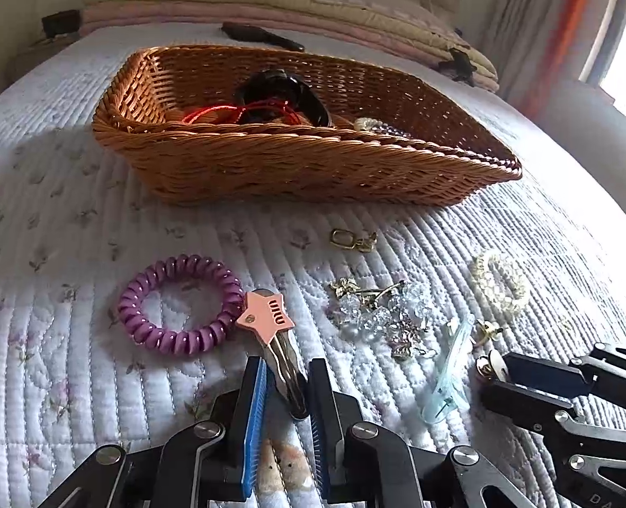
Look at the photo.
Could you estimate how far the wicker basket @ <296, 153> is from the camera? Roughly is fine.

Approximately 0.15 m

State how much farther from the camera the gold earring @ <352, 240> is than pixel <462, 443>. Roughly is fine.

Approximately 0.07 m

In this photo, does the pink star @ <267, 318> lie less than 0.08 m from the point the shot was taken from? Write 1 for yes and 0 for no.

0

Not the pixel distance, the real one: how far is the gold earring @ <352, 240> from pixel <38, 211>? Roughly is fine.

Approximately 0.19 m

